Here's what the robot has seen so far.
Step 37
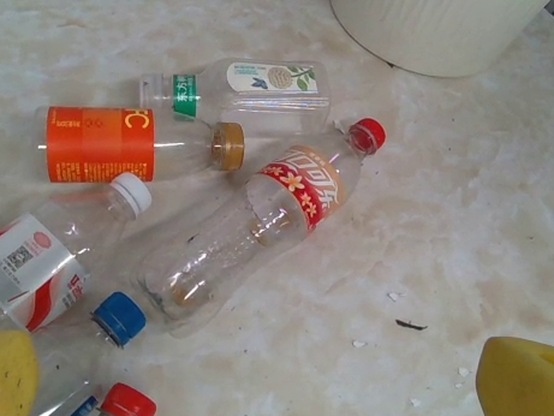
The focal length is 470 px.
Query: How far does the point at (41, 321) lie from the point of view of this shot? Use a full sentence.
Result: The distance between the lens and the point at (41, 321) is 28.4 cm.
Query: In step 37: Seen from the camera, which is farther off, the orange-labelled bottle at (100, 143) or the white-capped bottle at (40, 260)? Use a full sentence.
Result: Of the pair the orange-labelled bottle at (100, 143) and the white-capped bottle at (40, 260), the one farther out is the orange-labelled bottle.
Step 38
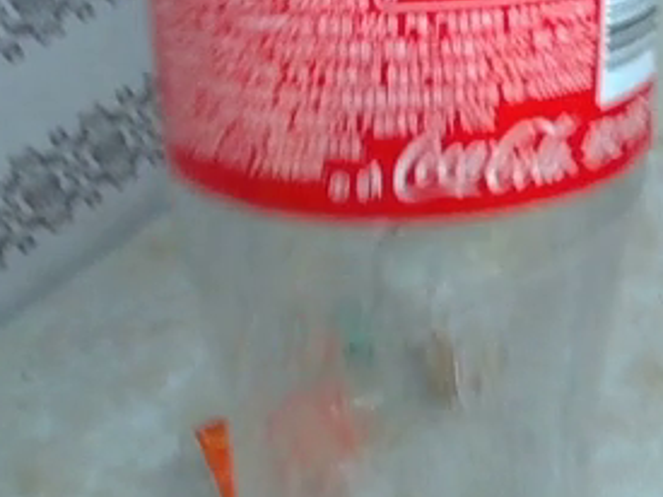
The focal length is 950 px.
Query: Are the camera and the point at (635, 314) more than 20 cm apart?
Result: yes
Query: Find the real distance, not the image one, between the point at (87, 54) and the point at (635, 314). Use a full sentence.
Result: The segment joining the point at (87, 54) and the point at (635, 314) has a length of 43.1 cm.
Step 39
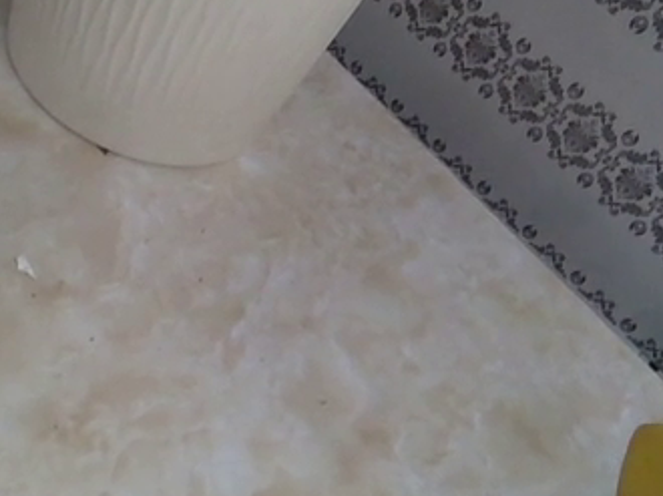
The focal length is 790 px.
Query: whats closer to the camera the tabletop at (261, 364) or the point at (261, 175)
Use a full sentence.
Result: Of the tabletop at (261, 364) and the point at (261, 175), the camera is closer to the tabletop at (261, 364).
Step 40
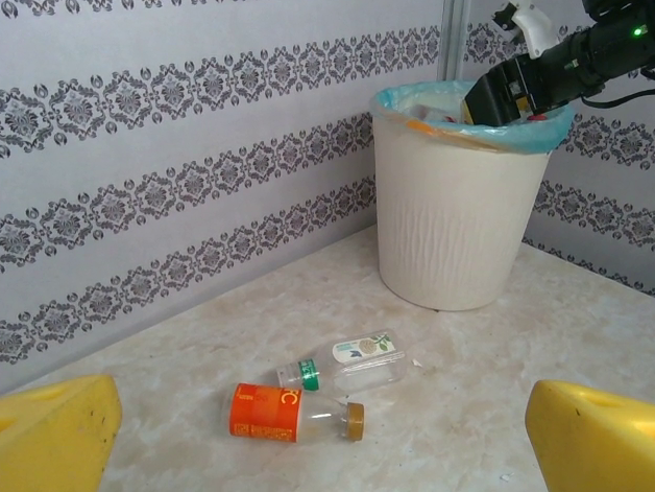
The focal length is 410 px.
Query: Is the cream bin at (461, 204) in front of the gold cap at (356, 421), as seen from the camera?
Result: no
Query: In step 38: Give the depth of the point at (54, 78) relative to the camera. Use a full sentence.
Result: The estimated depth of the point at (54, 78) from the camera is 69.8 cm.
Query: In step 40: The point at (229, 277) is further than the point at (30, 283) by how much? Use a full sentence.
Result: The range offset of the point at (229, 277) beyond the point at (30, 283) is 20.5 cm.
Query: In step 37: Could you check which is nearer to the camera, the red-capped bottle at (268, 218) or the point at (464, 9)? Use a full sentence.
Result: Of the red-capped bottle at (268, 218) and the point at (464, 9), nearest the camera position is the red-capped bottle at (268, 218).
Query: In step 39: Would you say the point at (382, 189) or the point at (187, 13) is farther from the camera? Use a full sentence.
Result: When the point at (382, 189) and the point at (187, 13) are compared by camera distance, the farther is the point at (382, 189).
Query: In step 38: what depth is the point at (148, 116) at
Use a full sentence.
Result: From where the picture was taken, the point at (148, 116) is about 75.9 cm away.
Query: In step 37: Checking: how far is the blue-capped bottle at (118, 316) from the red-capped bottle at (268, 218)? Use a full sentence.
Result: As the crow flies, the blue-capped bottle at (118, 316) to the red-capped bottle at (268, 218) is 12.1 cm.
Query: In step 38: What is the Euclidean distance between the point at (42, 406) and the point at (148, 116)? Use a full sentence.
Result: The 3D distance between the point at (42, 406) and the point at (148, 116) comes to 23.7 cm.
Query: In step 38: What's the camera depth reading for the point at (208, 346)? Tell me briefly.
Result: The camera depth at the point at (208, 346) is 65.3 cm.
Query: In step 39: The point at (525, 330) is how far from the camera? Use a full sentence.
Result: The camera's distance to the point at (525, 330) comes out to 64.2 cm.
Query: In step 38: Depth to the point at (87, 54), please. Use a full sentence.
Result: From where the picture was taken, the point at (87, 54) is about 70.8 cm away.
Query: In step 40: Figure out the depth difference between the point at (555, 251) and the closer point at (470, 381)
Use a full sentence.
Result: Measured from the camera, the point at (555, 251) sits behind the point at (470, 381) by 30.5 cm.
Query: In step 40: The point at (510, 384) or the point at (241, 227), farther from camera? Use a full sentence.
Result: When the point at (510, 384) and the point at (241, 227) are compared by camera distance, the farther is the point at (241, 227).
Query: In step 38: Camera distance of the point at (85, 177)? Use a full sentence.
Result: Looking through the camera, the point at (85, 177) is about 74.2 cm away.
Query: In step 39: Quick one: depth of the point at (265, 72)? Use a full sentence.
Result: The point at (265, 72) lies at roughly 50.9 cm from the camera.
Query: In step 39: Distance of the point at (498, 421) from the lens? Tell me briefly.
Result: The camera depth at the point at (498, 421) is 57.2 cm.
